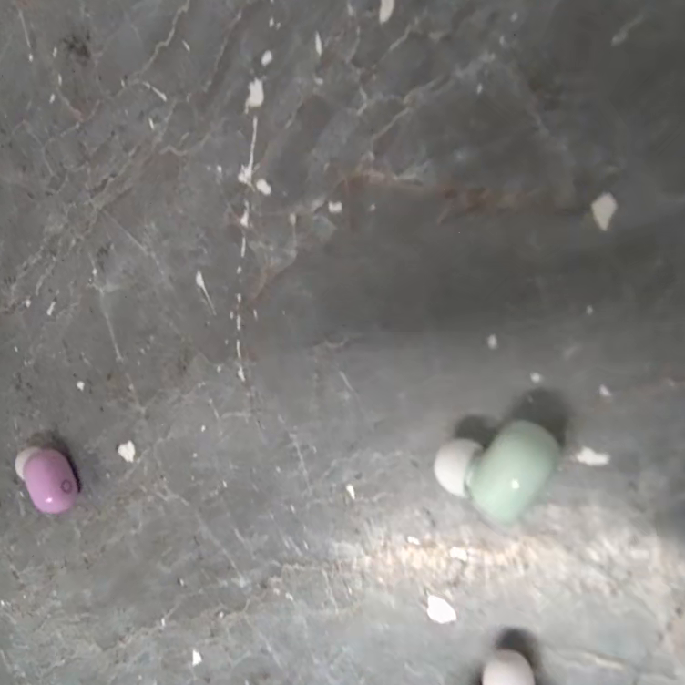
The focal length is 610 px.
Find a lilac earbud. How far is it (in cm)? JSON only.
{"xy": [46, 470], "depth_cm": 21.3}
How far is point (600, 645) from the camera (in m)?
0.141
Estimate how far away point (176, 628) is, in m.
0.216
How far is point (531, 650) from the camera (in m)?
0.150
